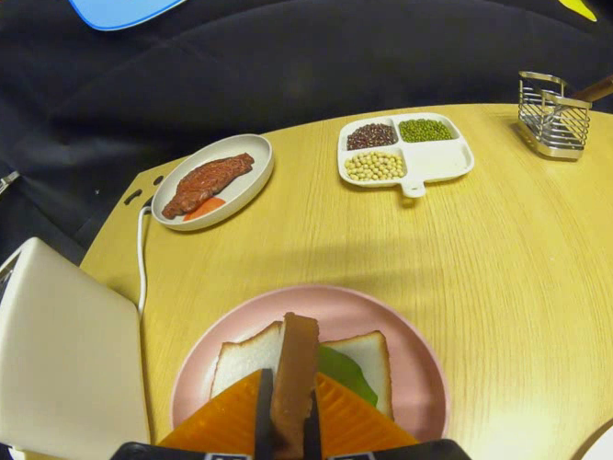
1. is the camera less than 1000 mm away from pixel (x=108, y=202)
Yes.
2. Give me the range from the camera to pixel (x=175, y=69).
Approximately 43.7 cm.
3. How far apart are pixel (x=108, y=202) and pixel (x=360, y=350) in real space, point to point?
Approximately 90.3 cm.
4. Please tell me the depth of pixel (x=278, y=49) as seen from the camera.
Approximately 40.4 cm.
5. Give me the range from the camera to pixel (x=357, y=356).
Approximately 17.8 cm.
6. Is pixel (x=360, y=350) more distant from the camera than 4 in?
Yes.
